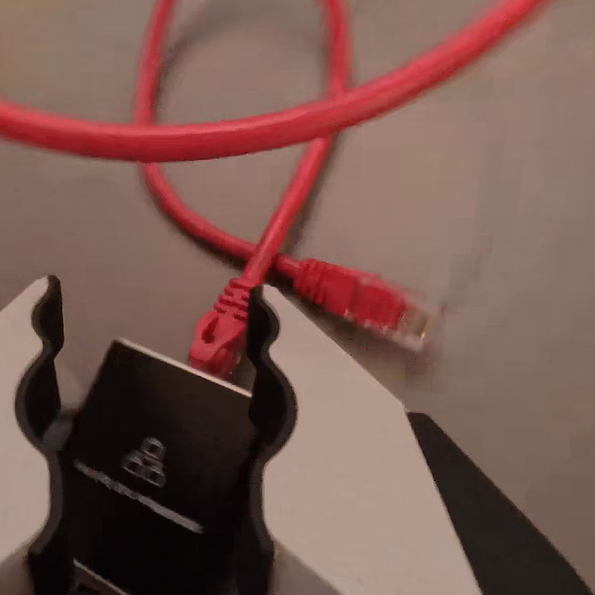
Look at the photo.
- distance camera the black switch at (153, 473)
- 0.133 metres.
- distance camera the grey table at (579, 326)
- 0.161 metres.
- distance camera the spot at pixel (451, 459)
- 0.090 metres.
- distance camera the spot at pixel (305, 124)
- 0.100 metres.
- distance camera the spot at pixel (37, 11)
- 0.235 metres.
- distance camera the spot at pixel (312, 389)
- 0.100 metres.
